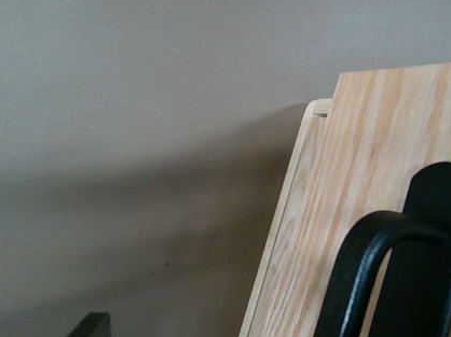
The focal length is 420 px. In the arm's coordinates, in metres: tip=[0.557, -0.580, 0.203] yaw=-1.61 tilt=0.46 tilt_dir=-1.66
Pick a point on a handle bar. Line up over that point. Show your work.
Handle bar: at (344, 333)
Where the gripper would land: (134, 191)
Error right in the picture: about 0.022 m
Error up in the picture: about 0.004 m
Picture right, in the arm's axes = (cos(yaw), sin(yaw)) = (cos(-1.61), sin(-1.61)) = (-0.039, -0.999)
Picture up, in the arm's axes = (-sin(yaw), cos(yaw)) = (0.999, -0.039)
Move = error right * picture right + error up * picture up = 0.022 * (-0.039, -0.999) + 0.004 * (0.999, -0.039) = (0.003, -0.022) m
Target = tip + move = (0.557, -0.580) + (0.003, -0.022) = (0.560, -0.602) m
Distance to move = sqrt(0.003^2 + (-0.022)^2) = 0.022 m
Already lined up (within 0.02 m)? 0.022 >= 0.02, so no
